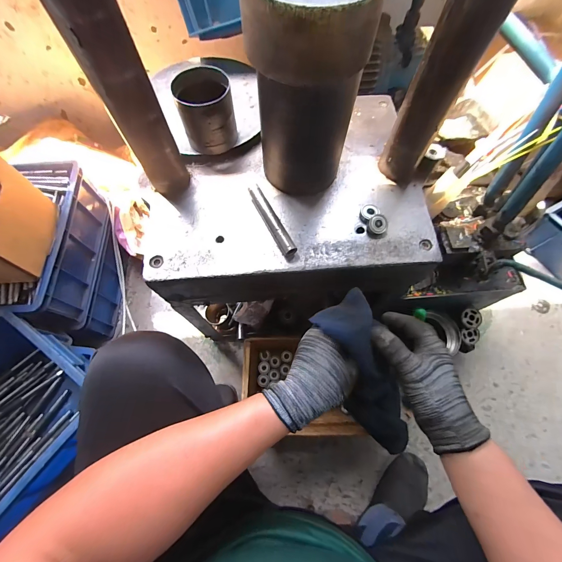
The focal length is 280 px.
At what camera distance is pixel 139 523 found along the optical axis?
0.785ft

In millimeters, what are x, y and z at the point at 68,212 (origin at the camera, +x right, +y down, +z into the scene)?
(-491, -159, 648)

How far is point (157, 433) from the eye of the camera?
0.964ft

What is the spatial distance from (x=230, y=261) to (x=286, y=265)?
0.278ft

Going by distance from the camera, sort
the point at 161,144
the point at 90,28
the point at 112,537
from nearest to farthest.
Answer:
the point at 112,537, the point at 90,28, the point at 161,144

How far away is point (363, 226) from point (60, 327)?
68.8cm

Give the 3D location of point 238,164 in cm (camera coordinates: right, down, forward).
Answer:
(-7.5, -20.8, 49.9)

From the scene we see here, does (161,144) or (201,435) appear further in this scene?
(161,144)

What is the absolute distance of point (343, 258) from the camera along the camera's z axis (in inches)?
16.90

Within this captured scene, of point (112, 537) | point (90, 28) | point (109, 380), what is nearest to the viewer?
point (112, 537)

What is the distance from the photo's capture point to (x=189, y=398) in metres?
0.342

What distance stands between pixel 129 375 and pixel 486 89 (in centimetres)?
110.0

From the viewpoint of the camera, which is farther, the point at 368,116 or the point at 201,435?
the point at 368,116

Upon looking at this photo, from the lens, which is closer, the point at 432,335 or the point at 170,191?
the point at 432,335

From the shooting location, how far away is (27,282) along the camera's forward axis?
0.573m

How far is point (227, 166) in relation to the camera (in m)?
0.497

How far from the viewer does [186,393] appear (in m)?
0.342

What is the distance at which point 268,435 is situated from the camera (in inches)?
12.10

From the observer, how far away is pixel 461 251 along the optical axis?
54.2 cm

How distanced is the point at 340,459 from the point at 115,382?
24.44 inches

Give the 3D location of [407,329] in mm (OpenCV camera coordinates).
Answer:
(163, 62, 360)

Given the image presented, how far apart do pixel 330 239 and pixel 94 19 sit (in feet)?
1.178

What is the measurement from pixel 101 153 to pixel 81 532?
0.964m
